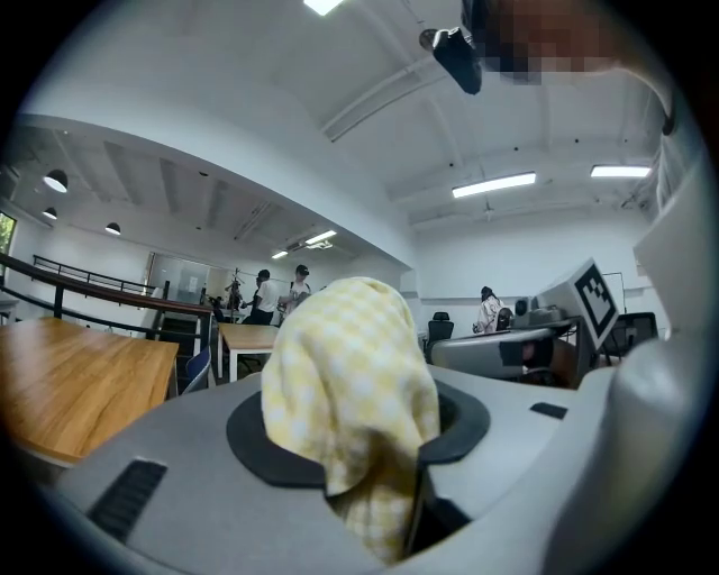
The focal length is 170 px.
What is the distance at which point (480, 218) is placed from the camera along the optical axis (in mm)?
2837

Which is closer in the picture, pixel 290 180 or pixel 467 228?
pixel 290 180

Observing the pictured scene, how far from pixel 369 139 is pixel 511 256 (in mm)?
3200

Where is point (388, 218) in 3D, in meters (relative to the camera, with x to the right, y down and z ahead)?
(0.545, -1.174, 2.898)

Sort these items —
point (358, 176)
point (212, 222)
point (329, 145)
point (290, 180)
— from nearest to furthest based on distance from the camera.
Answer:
point (290, 180)
point (329, 145)
point (358, 176)
point (212, 222)

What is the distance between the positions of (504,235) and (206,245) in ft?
27.506

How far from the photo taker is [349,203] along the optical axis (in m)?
2.135

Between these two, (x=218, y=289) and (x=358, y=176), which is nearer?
(x=358, y=176)

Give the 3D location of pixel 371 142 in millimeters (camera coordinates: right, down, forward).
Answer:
(192, -2007, 1980)

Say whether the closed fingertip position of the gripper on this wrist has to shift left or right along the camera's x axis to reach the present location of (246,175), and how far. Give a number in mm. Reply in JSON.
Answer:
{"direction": "left", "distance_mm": 955}

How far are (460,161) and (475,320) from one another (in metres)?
2.812

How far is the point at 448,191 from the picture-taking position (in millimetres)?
2585

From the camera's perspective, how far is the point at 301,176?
1.579m

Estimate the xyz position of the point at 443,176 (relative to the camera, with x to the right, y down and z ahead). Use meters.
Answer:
(1.404, -1.761, 2.342)

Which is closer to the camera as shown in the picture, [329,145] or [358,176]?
[329,145]

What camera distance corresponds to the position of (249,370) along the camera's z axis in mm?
2038

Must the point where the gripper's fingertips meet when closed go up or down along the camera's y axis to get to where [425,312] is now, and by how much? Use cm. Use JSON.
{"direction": "down", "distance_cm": 58.3}

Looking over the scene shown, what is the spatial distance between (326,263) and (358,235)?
363.6cm

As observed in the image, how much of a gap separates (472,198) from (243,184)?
137.69 inches

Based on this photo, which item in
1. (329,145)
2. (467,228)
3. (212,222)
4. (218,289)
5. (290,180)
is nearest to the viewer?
(290,180)

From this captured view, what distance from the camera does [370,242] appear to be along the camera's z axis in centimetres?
242.1

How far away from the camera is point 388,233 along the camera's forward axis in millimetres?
2850

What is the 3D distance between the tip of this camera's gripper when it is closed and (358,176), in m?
2.756

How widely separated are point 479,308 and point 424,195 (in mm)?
2407

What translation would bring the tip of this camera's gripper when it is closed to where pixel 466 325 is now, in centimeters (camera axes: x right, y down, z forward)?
(215.9, 77.1, 287.2)

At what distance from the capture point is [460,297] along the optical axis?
10.240ft

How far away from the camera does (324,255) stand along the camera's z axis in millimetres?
5791
